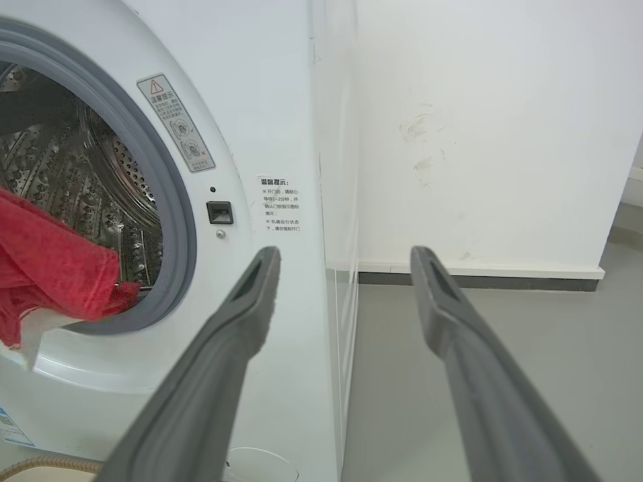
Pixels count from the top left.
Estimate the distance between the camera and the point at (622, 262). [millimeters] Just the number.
1007
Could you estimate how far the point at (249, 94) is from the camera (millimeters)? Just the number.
246
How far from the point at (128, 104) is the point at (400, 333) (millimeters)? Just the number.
741
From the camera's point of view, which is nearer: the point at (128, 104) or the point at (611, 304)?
point at (128, 104)
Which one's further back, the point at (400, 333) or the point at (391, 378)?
point at (400, 333)
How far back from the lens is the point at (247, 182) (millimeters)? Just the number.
278
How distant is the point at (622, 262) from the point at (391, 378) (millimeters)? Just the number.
909
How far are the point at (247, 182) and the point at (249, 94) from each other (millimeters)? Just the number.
68
